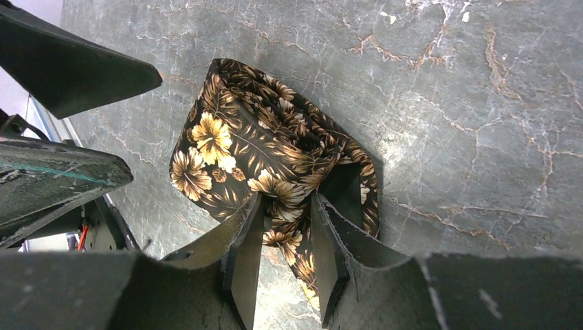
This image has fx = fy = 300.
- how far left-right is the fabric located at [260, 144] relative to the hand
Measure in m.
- Left by 0.012 metres.
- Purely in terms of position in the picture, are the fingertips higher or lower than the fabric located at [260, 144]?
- Lower.
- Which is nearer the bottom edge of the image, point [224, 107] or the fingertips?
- The fingertips.
